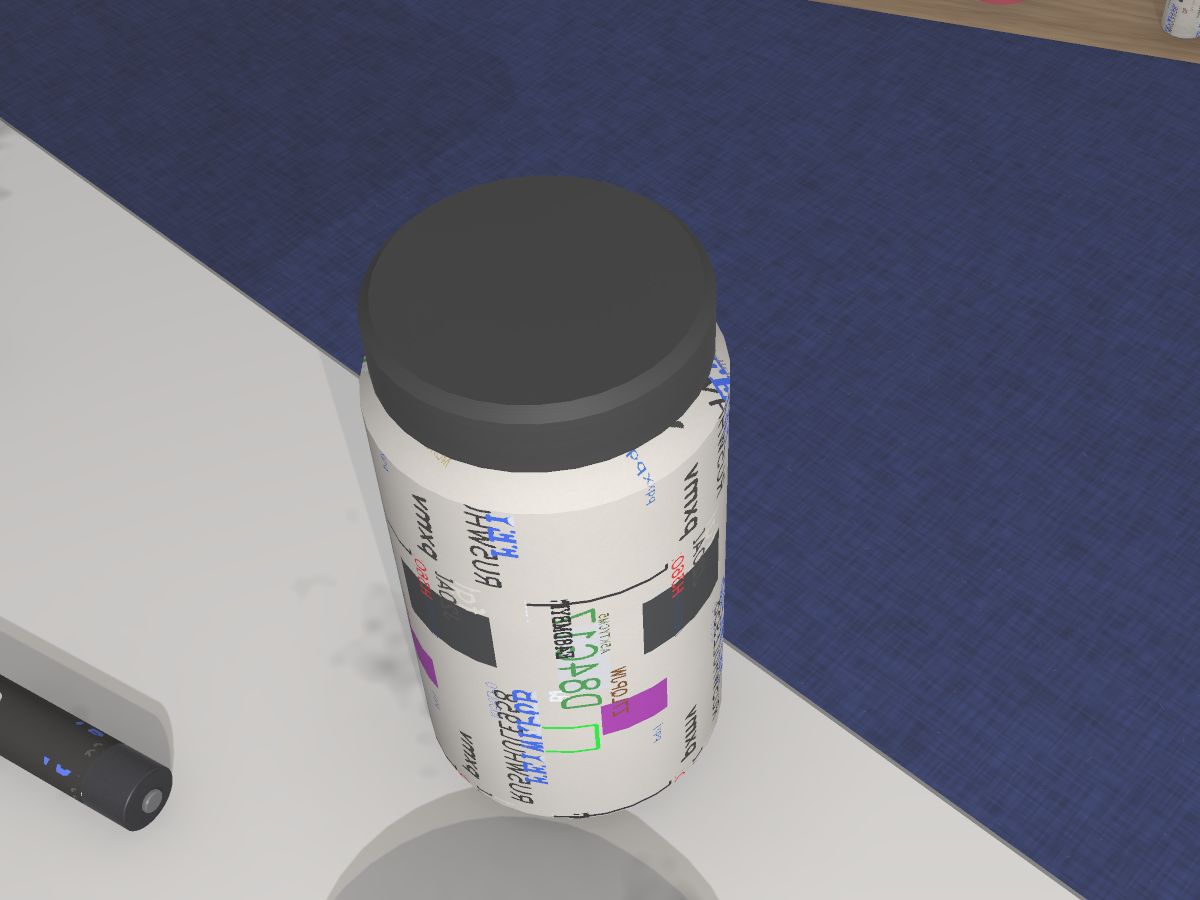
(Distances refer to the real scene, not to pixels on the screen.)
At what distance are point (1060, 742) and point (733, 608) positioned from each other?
299 millimetres

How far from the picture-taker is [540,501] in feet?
0.821

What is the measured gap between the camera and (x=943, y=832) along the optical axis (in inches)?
12.74

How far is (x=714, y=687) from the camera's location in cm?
32.3

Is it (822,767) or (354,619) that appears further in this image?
(354,619)

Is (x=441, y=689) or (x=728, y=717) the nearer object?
(x=441, y=689)

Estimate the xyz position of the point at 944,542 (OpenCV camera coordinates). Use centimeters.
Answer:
(31.5, 8.5, 147.6)

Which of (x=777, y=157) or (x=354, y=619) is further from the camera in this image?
(x=777, y=157)

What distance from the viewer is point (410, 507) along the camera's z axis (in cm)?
26.3

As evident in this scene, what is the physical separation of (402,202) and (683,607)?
159.2cm

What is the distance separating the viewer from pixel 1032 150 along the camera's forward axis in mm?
1843

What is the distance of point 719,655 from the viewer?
32.0 centimetres

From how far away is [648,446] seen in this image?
0.253m

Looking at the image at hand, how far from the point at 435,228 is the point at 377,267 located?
1.3 cm

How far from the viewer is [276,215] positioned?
1823mm

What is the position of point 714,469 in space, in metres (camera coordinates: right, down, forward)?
(0.019, 0.003, 0.269)

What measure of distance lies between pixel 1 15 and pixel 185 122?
375 millimetres
